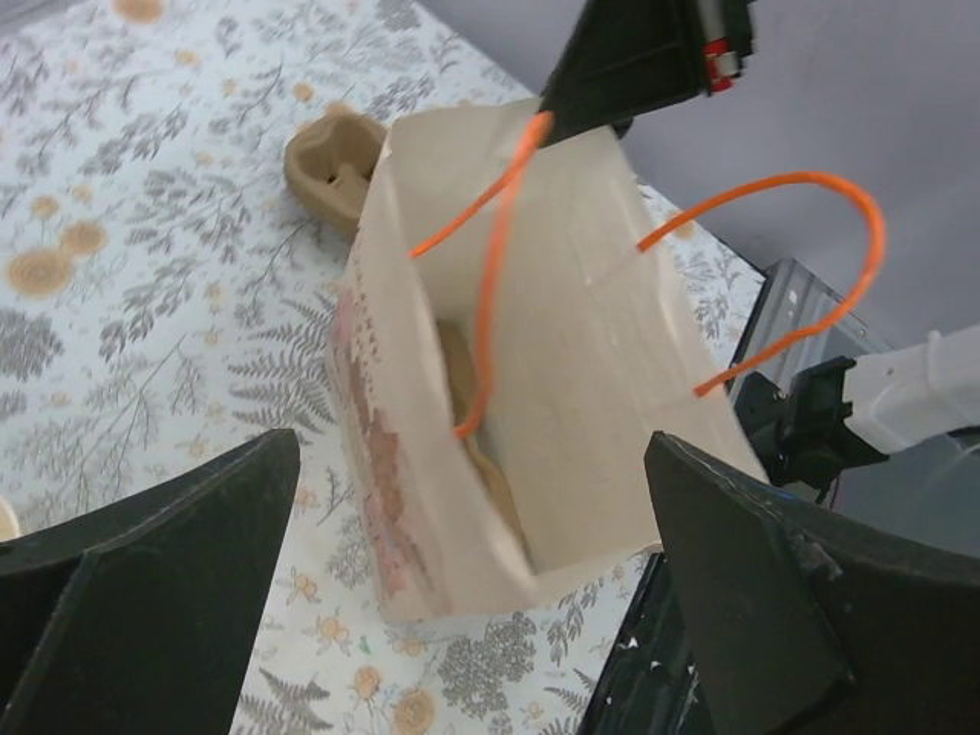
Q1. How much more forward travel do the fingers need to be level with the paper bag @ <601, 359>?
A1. 13.2 centimeters

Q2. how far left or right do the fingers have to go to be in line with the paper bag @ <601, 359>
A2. 6.7 centimeters to the right

